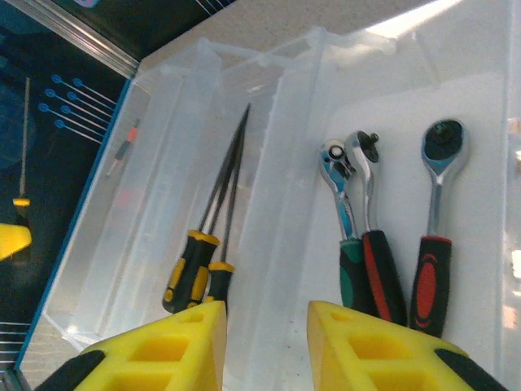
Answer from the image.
To reach the red-and-black ratchet at (445, 140), the hand has to go right.
